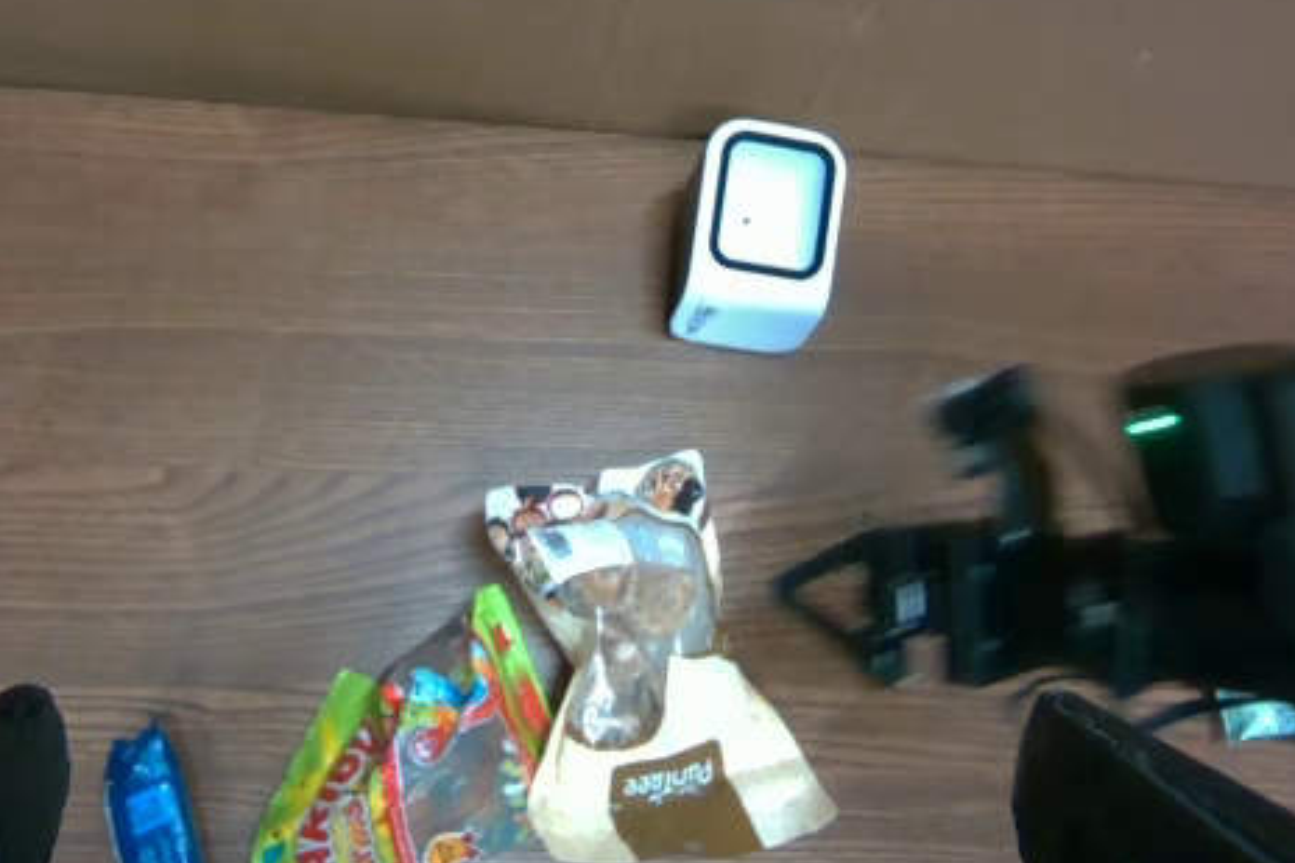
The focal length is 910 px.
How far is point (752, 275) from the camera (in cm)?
54.8
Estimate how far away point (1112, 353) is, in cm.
64.6
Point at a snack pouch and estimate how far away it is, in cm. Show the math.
Location: (400, 802)
Opposite edges: (262, 821), (544, 698)
Size in pixels = sqrt((544 - 262)**2 + (821 - 698)**2) = 308 px
Real size ~ 15.7 cm
Distance = focal length * real size / size in pixels = 910 * 15.7 / 308 = 46.4 cm
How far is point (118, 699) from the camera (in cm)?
48.1
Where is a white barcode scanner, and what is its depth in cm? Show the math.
Location: (766, 188)
Opposite edges: (744, 347), (774, 123)
Size in pixels = sqrt((774 - 744)**2 + (347 - 123)**2) = 226 px
Real size ~ 13.8 cm
Distance = focal length * real size / size in pixels = 910 * 13.8 / 226 = 55.6 cm
